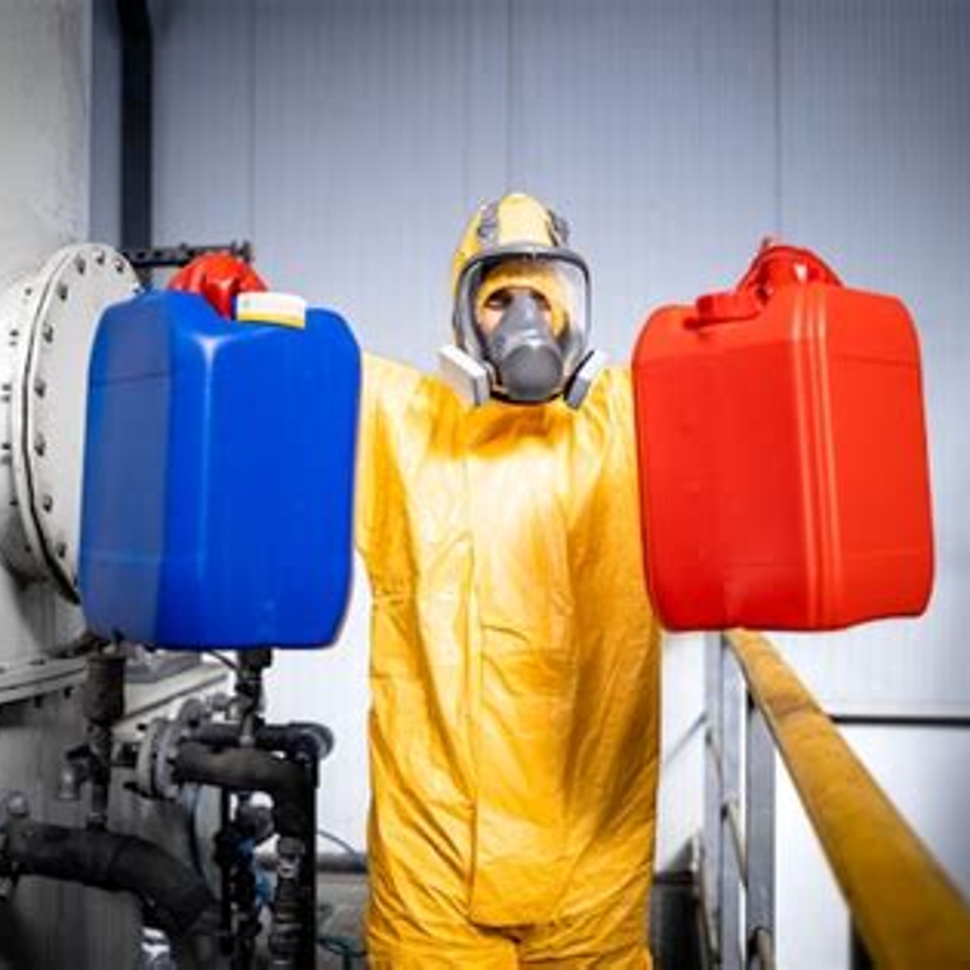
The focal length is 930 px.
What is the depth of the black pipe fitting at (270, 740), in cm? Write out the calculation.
Edge pixels: (193, 729), (334, 747)
Physical size ≈ 19.4 cm
Size in the image = sqrt((334 - 193)^2 + (747 - 729)^2) = 142 px
Depth = focal length * physical size / size in the image = 930 * 19.4 / 142 = 127.1 cm
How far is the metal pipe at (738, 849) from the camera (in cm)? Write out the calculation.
Edge pixels: (729, 800), (742, 885)
Physical size ≈ 12.7 cm
Size in the image = sqrt((742 - 729)^2 + (885 - 800)^2) = 86 px
Depth = focal length * physical size / size in the image = 930 * 12.7 / 86 = 137.3 cm
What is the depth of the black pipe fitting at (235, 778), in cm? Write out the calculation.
Edge pixels: (180, 744), (315, 816)
Physical size ≈ 19.4 cm
Size in the image = sqrt((315 - 180)^2 + (816 - 744)^2) = 153 px
Depth = focal length * physical size / size in the image = 930 * 19.4 / 153 = 117.9 cm
